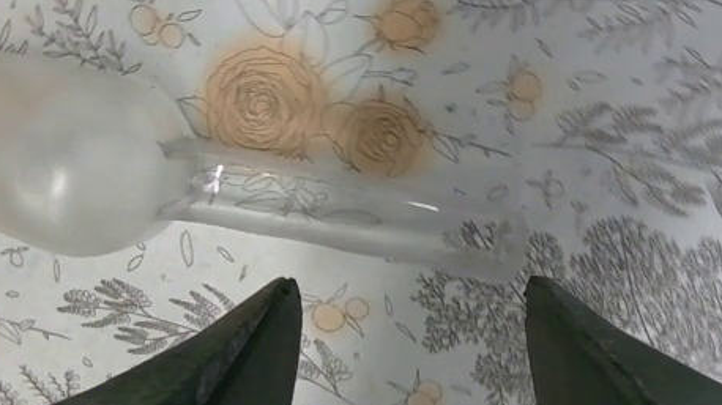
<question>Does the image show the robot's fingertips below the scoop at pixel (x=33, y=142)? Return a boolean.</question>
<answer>True.</answer>
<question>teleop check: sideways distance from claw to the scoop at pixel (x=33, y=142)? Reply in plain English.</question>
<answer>Maybe 130 mm to the left.</answer>
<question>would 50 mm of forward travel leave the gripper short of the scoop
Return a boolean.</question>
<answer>true</answer>
